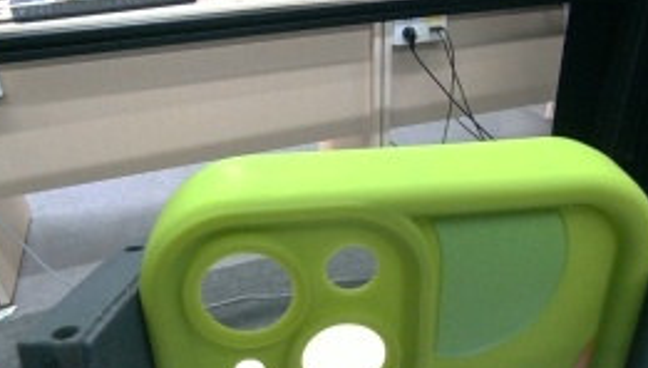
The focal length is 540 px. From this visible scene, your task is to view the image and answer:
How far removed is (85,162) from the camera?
4.817ft

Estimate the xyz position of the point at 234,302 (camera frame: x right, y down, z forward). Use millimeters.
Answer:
(-251, 335, 1511)

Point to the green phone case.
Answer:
[408, 349]

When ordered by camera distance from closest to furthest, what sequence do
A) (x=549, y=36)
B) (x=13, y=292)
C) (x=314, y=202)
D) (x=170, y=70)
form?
(x=314, y=202)
(x=170, y=70)
(x=13, y=292)
(x=549, y=36)

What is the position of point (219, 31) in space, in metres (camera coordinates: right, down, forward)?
(-0.187, -0.274, 1.001)

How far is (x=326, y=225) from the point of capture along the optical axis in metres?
0.073

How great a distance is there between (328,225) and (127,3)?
4.996 ft

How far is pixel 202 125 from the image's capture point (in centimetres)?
154.4

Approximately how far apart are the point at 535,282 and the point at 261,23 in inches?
39.00

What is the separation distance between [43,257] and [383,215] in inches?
76.96

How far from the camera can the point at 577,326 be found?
81 mm

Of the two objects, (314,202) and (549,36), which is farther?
(549,36)

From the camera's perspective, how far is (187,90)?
1489 millimetres

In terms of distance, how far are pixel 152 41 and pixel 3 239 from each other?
997mm

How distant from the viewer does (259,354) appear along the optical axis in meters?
0.078

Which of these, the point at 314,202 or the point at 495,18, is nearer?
the point at 314,202

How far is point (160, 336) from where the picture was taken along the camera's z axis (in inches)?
3.01

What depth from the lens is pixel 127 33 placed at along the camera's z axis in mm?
969
